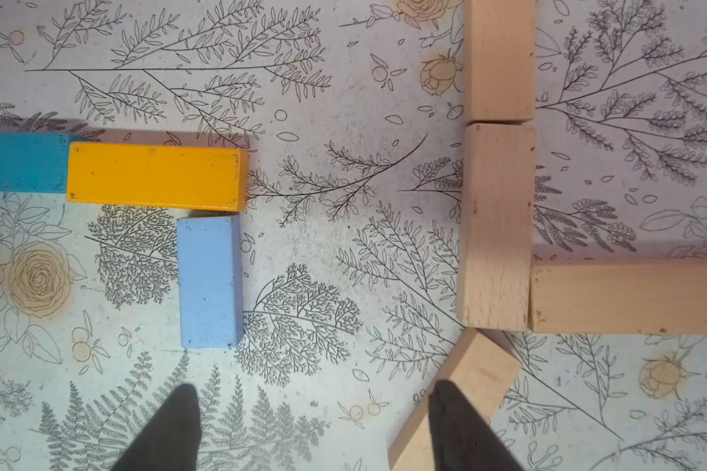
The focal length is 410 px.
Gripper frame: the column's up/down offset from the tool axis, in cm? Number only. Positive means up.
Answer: 4.2
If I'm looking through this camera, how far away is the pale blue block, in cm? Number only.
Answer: 20.5
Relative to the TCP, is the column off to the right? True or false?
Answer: true
